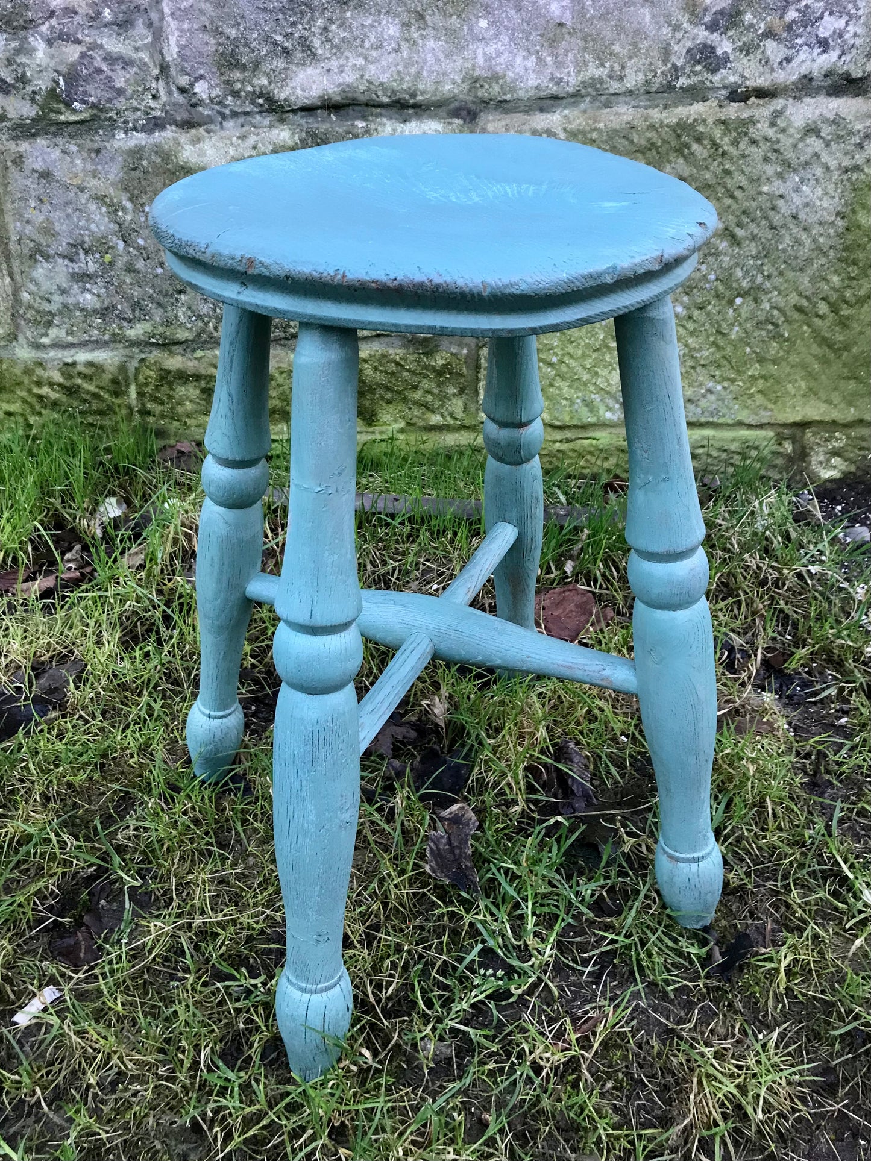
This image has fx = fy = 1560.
Q: distance between the stool leg at (319, 700) and the stool seat at (434, 236), in cm? Just the number.
24

Find the distance between the stool leg at (319, 700) and the camera. I need it in cm. Just the number.
81

What is the distance between the camera and the stool seat at (434, 236), in cm? Just the number.
77

Estimate the distance from the camera to pixel (557, 885). I need it in cm. Just the number.
101

